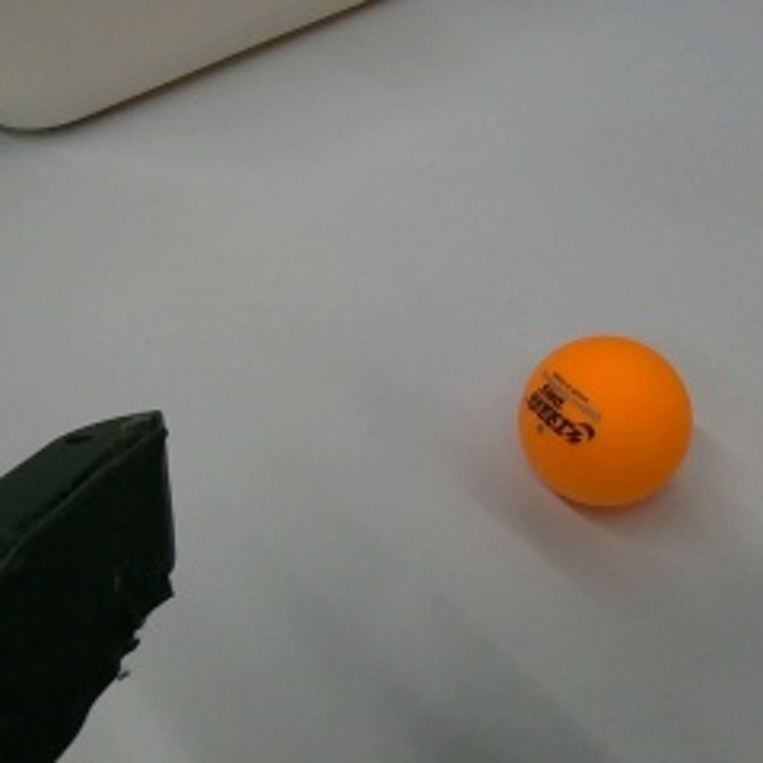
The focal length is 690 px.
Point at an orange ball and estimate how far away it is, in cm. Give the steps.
Pixel: (605, 411)
Opposite edges: (519, 422), (691, 422)
Size in pixels = 691 - 519 = 172 px
Physical size ≈ 3.8 cm
Depth = focal length · physical size / size in pixels = 690 · 3.8 / 172 = 15.2 cm
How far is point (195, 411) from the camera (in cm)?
19.4
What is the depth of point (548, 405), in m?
0.15
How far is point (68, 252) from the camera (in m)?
0.24
